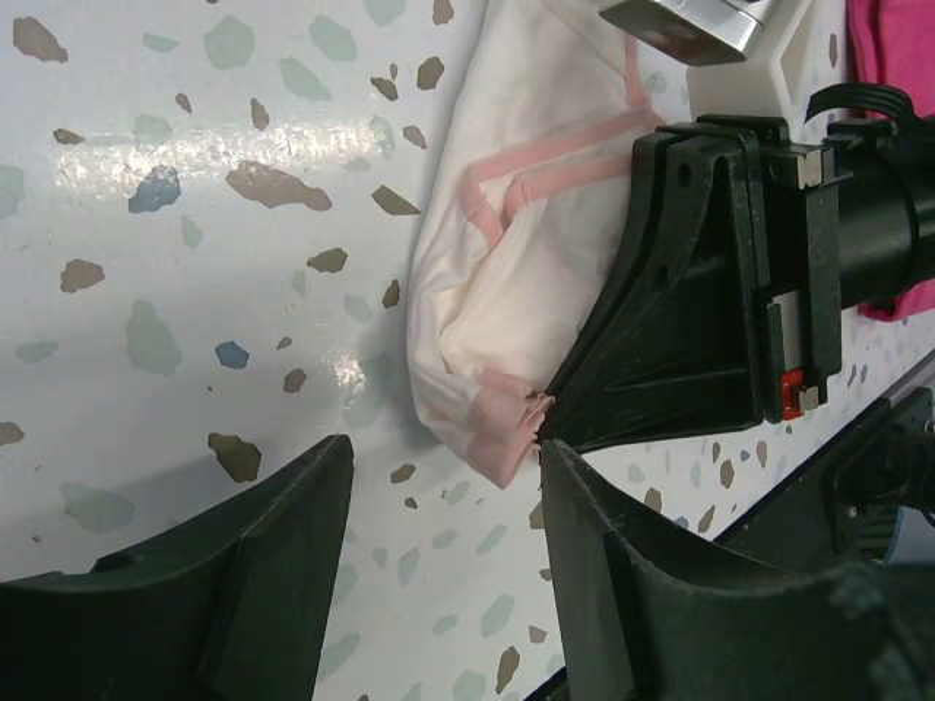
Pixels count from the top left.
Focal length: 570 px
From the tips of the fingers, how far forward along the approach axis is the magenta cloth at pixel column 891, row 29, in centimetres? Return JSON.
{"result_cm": 31.7}
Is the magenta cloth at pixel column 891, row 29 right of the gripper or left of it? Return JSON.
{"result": "right"}
